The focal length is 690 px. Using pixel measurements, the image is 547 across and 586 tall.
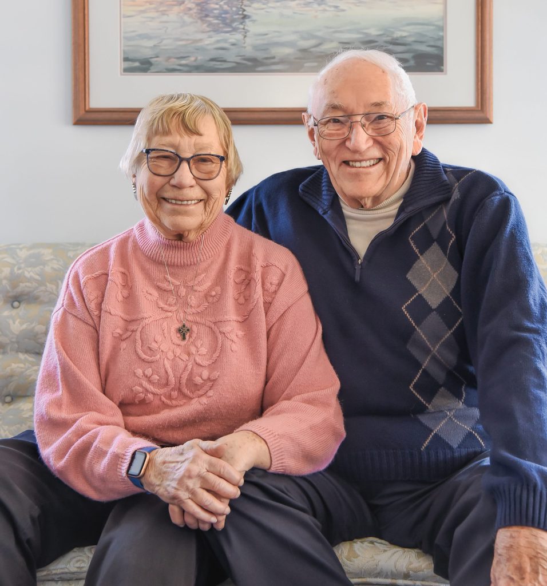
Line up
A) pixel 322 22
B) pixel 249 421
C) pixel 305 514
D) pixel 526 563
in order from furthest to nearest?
1. pixel 322 22
2. pixel 249 421
3. pixel 305 514
4. pixel 526 563

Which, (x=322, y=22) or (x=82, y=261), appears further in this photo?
(x=322, y=22)

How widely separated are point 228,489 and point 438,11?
5.46 feet

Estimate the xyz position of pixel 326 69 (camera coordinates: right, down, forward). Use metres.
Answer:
(0.13, -0.53, 1.63)

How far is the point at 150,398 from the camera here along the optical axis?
1489 mm

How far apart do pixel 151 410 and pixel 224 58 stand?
121 centimetres

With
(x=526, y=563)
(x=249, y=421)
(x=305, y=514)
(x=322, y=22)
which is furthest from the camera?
(x=322, y=22)

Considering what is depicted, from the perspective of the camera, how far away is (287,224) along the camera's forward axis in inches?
67.5

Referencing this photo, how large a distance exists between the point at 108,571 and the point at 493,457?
2.29ft

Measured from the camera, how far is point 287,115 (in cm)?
218

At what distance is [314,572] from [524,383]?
1.68 ft

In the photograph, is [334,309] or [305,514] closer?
[305,514]

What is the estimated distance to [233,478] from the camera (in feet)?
4.11

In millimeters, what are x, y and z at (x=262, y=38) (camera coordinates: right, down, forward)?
(-35, -805, 2186)

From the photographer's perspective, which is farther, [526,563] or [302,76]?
[302,76]

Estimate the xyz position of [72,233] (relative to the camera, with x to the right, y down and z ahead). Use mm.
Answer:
(-654, -193, 2252)

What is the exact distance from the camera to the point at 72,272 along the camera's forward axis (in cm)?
158

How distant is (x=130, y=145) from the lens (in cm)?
160

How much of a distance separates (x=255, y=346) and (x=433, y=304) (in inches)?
16.2

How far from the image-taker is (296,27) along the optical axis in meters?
2.19

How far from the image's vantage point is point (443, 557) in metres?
1.34

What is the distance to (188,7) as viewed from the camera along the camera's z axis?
2.18 m

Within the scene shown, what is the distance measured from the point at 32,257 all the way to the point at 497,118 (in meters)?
1.50
